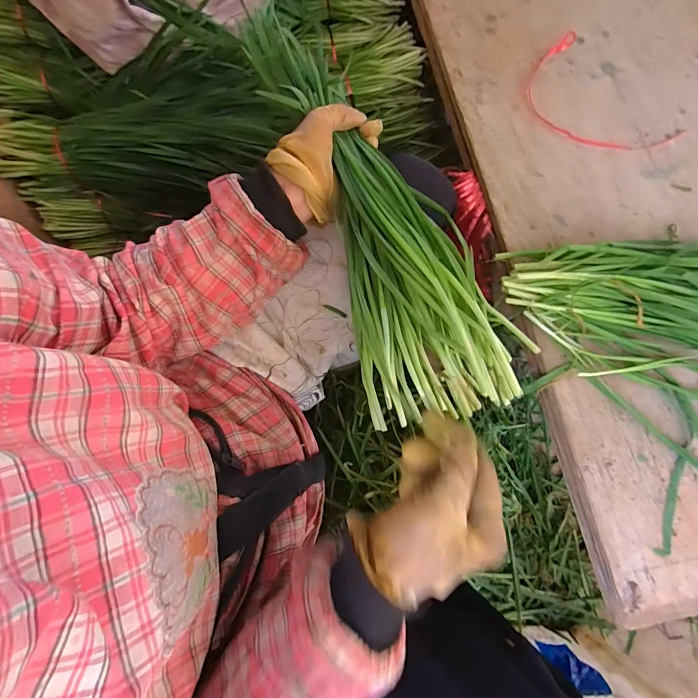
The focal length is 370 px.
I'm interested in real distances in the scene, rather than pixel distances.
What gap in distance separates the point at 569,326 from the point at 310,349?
0.268 metres

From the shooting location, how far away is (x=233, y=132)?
515 millimetres

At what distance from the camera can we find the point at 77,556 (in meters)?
0.190

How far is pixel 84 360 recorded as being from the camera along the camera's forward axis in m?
0.218

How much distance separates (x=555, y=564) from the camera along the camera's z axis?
666mm

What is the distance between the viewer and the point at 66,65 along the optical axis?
519 millimetres

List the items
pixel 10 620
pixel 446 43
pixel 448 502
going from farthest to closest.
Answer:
pixel 446 43 > pixel 448 502 > pixel 10 620

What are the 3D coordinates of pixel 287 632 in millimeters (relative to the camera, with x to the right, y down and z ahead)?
(-41, 187, 254)

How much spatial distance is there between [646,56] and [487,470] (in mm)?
580

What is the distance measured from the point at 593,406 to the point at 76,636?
1.347 feet

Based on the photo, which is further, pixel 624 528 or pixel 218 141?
pixel 218 141

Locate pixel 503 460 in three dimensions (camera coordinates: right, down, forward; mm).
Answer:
(258, 185, 625)

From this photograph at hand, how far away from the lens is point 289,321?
38.6cm

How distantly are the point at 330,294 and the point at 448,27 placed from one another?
0.409 meters

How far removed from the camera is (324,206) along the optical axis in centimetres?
30.8

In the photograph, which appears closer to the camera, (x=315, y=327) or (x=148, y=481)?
(x=148, y=481)

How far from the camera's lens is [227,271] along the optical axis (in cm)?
31.1

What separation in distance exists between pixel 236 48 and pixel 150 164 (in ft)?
0.658

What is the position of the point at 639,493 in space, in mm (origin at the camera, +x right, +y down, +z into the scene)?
(268, 132, 346)

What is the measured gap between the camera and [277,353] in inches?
15.09

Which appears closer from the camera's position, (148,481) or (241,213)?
(148,481)

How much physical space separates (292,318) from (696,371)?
16.07 inches

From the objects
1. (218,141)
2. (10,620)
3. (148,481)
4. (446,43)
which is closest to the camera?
(10,620)
